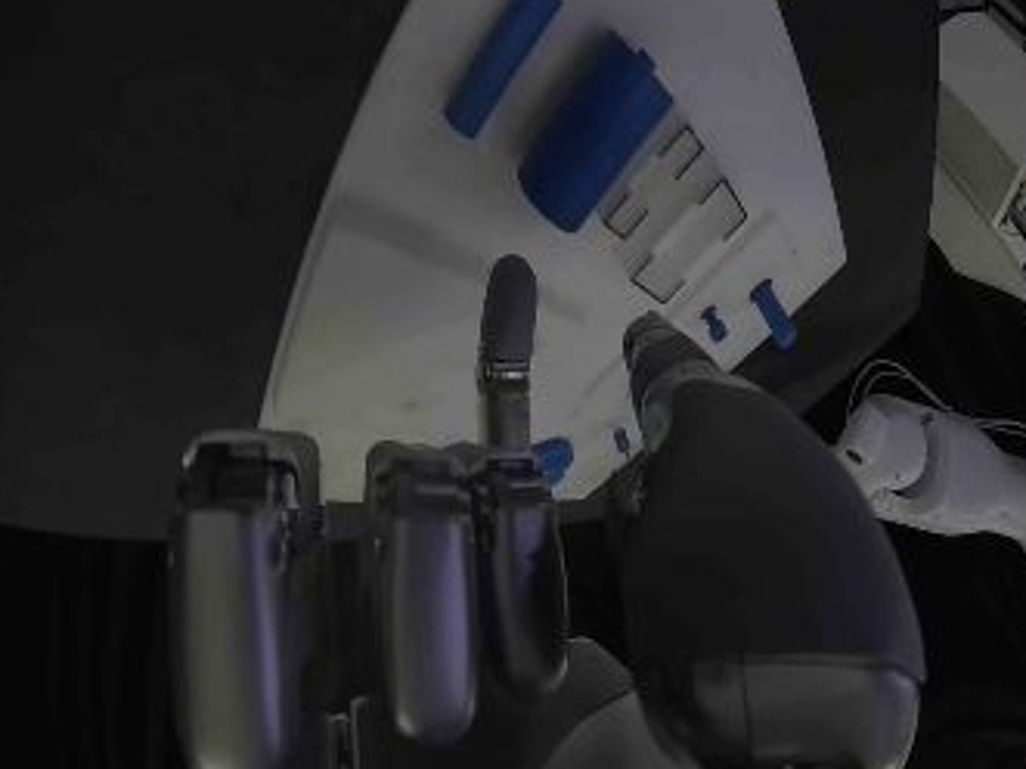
Question: What is the real-world size of the thinner blue cylinder seen at (618,106) at its longest in inches? Return JSON.
Answer: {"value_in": 2.4}

Question: Does the thinner blue cylinder seen at (618,106) or the blue bar seen at (534,1) sit farther from the camera? Return JSON.
Answer: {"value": "thinner blue cylinder"}

Question: How much jaw opening does the thinner blue cylinder seen at (618,106) require in inches? Return JSON.
Answer: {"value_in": 1.1}

Question: Estimate how far the blue bar seen at (534,1) lies from the thinner blue cylinder seen at (618,106) in the physical scene. Answer in inches. Return JSON.
Answer: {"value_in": 1.6}

